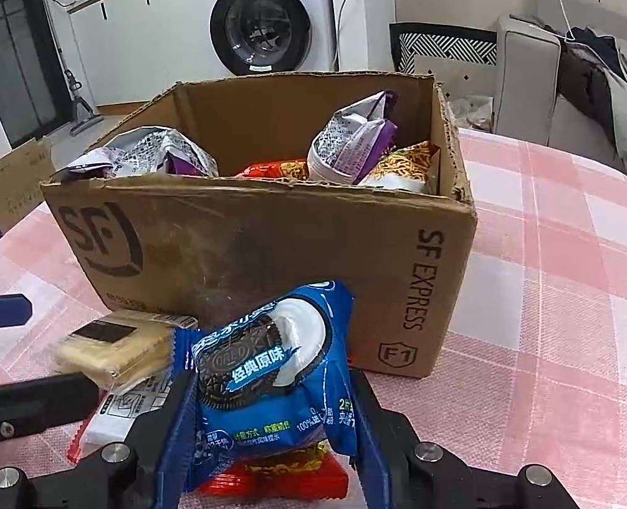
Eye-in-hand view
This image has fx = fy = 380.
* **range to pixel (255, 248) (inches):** 6.4
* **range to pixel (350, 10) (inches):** 58.0
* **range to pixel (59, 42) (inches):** 79.0
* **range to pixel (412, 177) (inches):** 7.8
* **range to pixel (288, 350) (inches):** 4.1
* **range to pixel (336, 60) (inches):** 65.2
